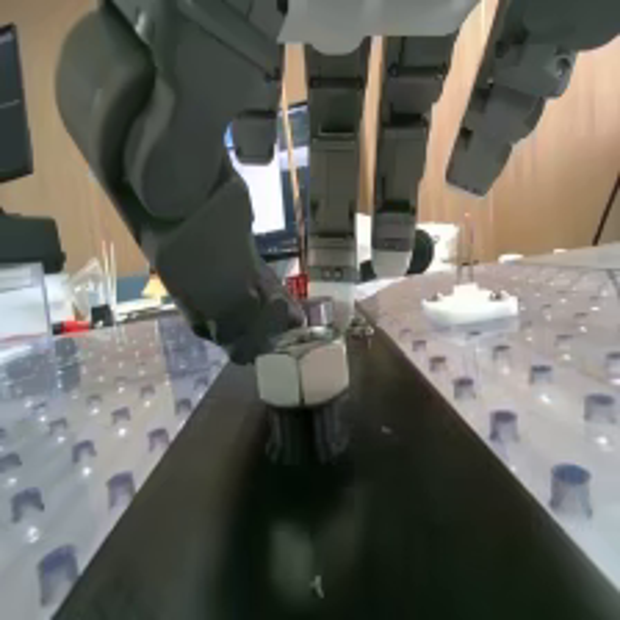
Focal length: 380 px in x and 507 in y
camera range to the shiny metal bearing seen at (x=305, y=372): 7 centimeters.
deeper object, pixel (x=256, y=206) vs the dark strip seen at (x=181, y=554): Pixel (x=256, y=206).
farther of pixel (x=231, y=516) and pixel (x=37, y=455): Pixel (x=37, y=455).
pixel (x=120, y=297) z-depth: 243 centimeters.
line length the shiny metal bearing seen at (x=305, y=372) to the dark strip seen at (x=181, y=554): 3 centimeters.
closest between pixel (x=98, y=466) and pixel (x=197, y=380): Pixel (x=98, y=466).
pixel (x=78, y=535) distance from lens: 8 centimeters.
